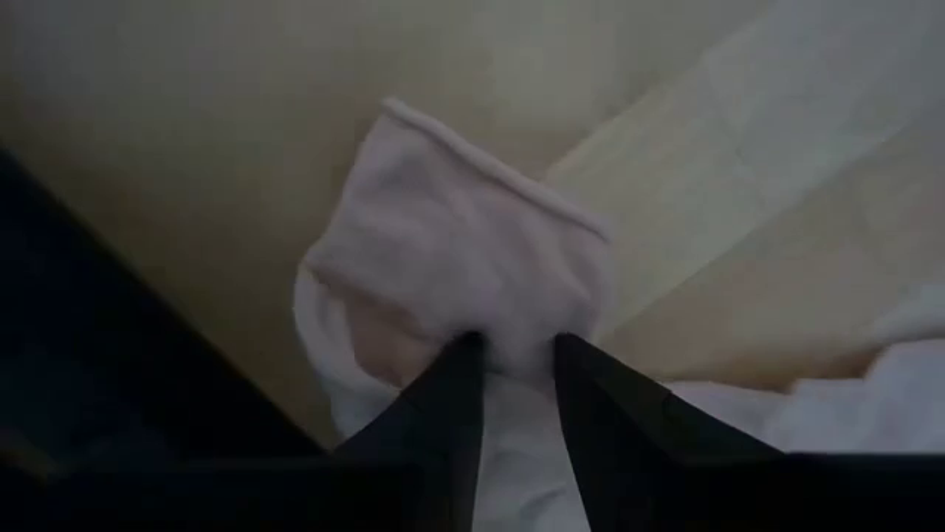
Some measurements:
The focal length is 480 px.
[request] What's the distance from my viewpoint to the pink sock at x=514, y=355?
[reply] Around 4.2 inches.
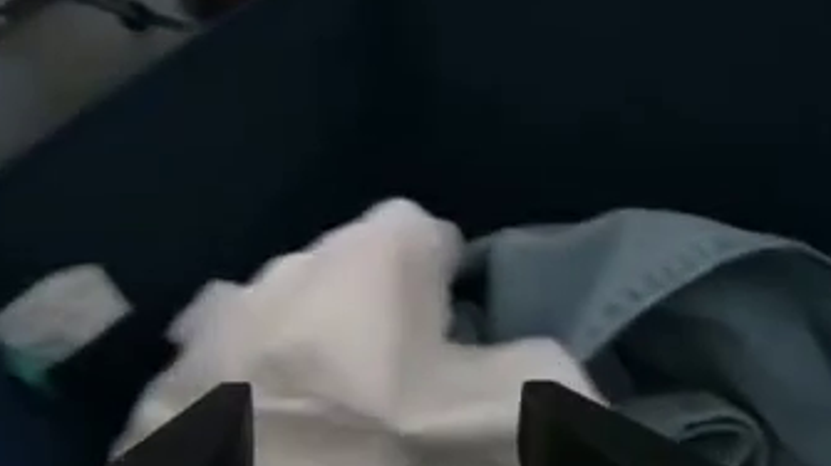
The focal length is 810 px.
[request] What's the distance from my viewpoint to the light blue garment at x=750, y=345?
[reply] Around 10.3 inches.
